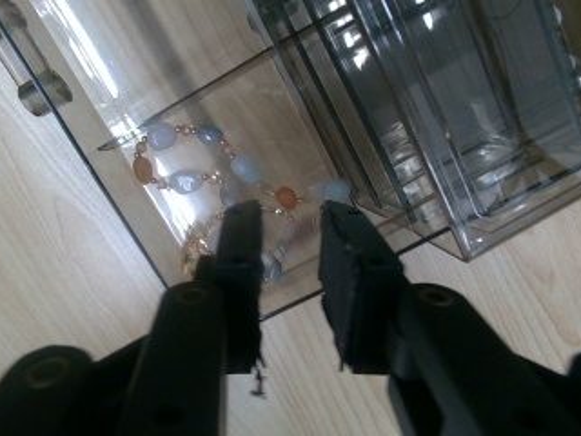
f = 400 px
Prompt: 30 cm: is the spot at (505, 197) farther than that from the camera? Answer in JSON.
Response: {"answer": false}

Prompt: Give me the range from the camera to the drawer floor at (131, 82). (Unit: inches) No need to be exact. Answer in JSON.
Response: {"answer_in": 7}

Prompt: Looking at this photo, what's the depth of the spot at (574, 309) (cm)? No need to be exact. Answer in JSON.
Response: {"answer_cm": 26}

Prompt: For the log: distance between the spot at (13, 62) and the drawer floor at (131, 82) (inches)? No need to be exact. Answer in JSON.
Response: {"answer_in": 3}

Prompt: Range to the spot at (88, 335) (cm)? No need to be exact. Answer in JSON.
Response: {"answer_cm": 22}

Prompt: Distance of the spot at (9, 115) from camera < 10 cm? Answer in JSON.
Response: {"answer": false}

